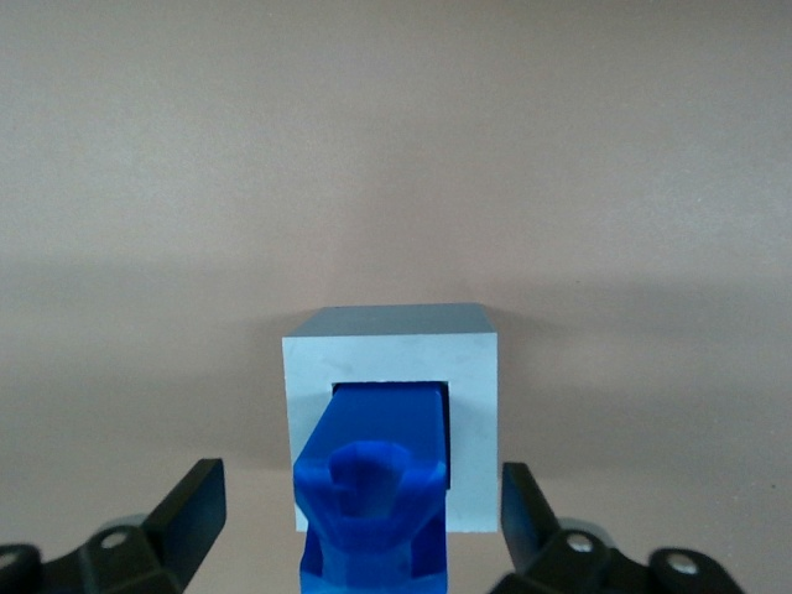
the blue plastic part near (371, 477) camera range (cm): 15.3
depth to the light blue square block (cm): 19.6
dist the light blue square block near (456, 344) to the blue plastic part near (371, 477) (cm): 6.6
